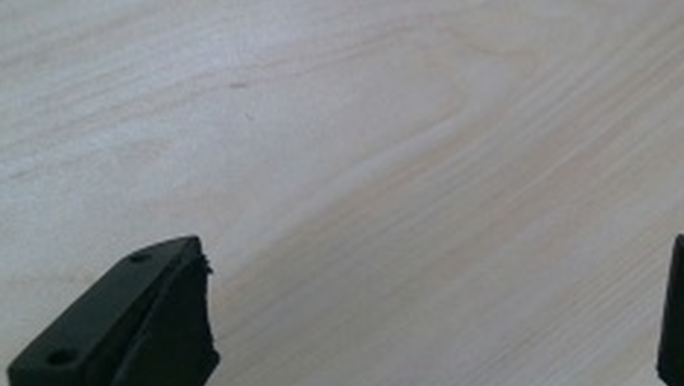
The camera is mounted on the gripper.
* **the point at (226, 147) distance from lens:** 164 mm
* **the point at (419, 165) depth (from camera):** 182 mm
* **distance from camera to the point at (168, 179):** 158 mm
